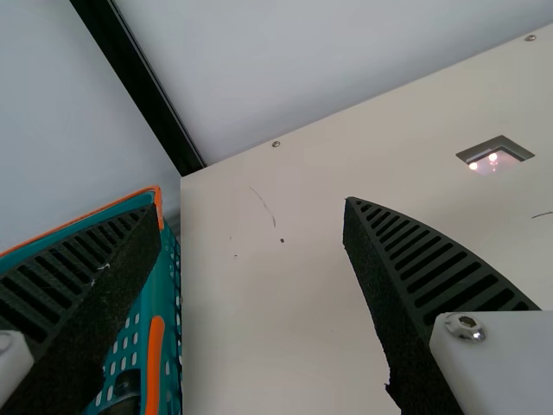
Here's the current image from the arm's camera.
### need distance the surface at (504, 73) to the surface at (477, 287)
roughly 52.8 cm

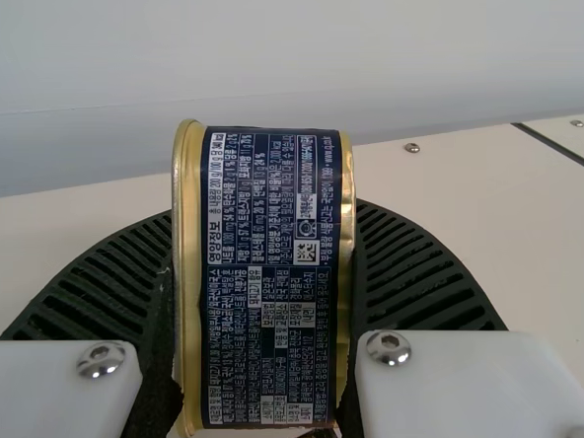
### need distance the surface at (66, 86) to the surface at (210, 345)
roughly 24.7 cm

